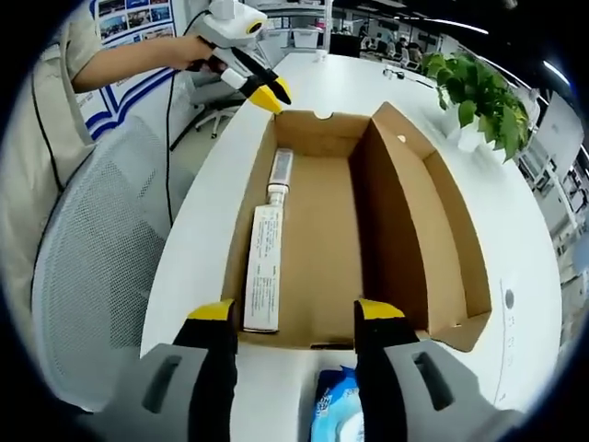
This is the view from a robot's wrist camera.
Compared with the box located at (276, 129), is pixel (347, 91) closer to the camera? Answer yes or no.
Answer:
No
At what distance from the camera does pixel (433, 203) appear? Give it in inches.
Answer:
8.7in
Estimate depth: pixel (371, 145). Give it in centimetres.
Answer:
25.3cm
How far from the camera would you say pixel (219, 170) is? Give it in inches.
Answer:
12.4in
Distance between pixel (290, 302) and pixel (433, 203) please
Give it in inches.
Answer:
9.0in
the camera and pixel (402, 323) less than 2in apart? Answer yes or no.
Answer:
No
